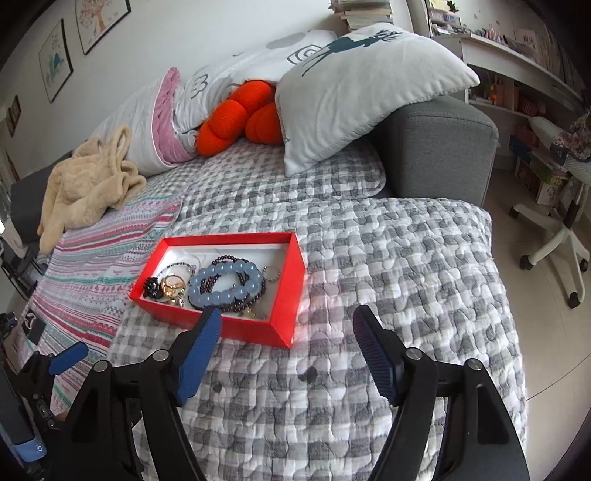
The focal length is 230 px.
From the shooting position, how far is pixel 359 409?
0.453 feet

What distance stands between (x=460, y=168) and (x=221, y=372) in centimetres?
42.0

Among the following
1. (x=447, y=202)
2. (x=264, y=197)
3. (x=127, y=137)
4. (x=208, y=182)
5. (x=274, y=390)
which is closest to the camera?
(x=274, y=390)

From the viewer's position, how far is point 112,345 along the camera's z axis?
0.234 m

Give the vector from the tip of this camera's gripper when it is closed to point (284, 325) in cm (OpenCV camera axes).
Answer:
(-0.5, 2.5, 4.7)

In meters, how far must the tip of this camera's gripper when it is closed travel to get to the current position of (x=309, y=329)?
0.081

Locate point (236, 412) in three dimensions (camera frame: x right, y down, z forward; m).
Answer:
(-0.045, 0.140, 0.155)

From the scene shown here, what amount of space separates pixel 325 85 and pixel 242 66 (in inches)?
20.79

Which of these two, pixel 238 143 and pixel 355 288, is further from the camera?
pixel 238 143

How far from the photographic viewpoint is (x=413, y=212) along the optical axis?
26.9 cm

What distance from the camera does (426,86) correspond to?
0.216 m

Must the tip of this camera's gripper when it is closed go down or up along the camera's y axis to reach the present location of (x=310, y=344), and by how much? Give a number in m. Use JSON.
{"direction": "down", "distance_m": 0.048}

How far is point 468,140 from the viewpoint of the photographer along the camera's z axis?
0.228m

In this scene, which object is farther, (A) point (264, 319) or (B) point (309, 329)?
(B) point (309, 329)

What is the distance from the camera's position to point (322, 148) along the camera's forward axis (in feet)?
1.216

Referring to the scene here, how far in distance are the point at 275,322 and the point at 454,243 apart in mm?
222

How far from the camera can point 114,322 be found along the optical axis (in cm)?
32.0

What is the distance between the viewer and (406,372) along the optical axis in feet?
0.210

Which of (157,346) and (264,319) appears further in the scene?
(157,346)

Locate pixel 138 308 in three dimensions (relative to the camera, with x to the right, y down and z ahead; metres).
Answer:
(-0.214, 0.083, 0.265)

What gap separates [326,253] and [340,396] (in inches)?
6.12

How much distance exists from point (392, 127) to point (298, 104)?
0.173m

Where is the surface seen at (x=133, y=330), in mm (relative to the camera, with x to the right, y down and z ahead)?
(-209, 108, 239)

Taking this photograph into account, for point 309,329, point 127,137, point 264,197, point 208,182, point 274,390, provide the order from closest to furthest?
point 274,390
point 309,329
point 264,197
point 208,182
point 127,137

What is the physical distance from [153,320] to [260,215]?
0.716 feet

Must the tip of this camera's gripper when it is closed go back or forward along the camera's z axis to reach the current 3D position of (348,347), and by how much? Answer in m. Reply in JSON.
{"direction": "forward", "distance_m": 0.047}

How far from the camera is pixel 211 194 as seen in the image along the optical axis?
466 millimetres
